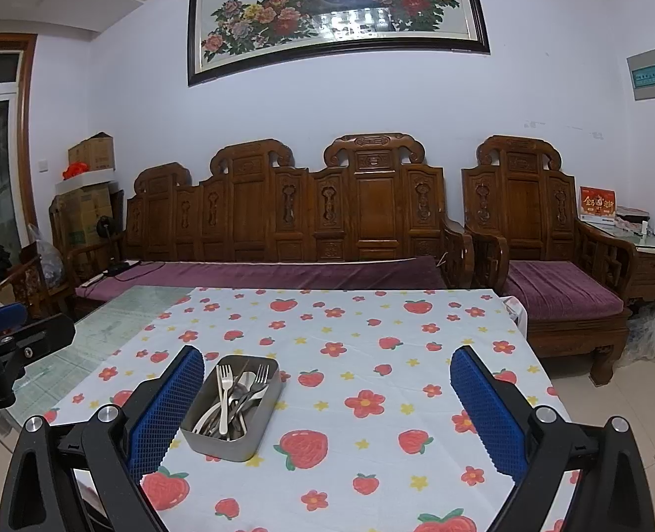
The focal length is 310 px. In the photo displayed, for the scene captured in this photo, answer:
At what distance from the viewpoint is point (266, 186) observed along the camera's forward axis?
1643mm

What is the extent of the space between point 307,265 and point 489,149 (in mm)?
1132

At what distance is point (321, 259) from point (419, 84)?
1.083 metres

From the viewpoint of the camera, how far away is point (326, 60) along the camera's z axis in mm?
1403

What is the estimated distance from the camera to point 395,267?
1.386 m

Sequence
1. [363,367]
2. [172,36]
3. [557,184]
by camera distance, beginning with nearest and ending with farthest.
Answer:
[363,367], [557,184], [172,36]

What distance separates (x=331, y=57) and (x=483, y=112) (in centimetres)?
87.3

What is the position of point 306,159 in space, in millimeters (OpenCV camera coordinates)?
(-114, -581, 1603)

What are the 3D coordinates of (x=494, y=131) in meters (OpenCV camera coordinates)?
(0.888, -0.713, 1.335)

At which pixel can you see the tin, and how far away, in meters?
(232, 409), 0.454 meters

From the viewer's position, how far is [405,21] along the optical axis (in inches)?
48.10

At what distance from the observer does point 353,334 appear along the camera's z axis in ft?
2.328

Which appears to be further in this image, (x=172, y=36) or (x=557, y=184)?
(x=172, y=36)

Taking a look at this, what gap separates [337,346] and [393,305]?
0.782 feet

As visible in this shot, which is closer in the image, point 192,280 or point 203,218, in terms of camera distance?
point 192,280

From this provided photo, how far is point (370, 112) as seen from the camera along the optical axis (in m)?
1.455

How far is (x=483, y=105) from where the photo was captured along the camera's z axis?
130.4cm

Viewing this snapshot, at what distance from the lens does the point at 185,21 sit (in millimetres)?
1425
